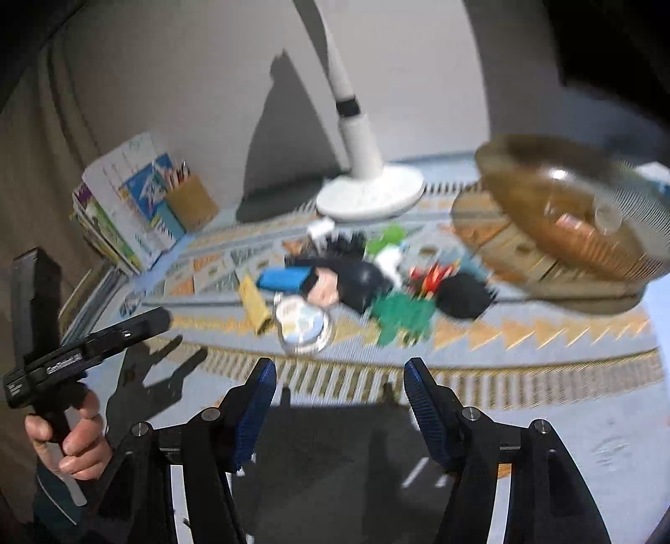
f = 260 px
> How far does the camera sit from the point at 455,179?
around 31.7 centimeters
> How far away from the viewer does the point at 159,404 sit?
around 20.8 centimeters
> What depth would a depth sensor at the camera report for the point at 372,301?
around 19.7 centimeters
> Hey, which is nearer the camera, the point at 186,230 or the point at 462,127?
the point at 462,127
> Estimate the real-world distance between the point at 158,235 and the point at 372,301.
around 54.2 centimeters
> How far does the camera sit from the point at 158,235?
around 47.9 centimeters
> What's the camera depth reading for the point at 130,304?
around 38.7 centimeters
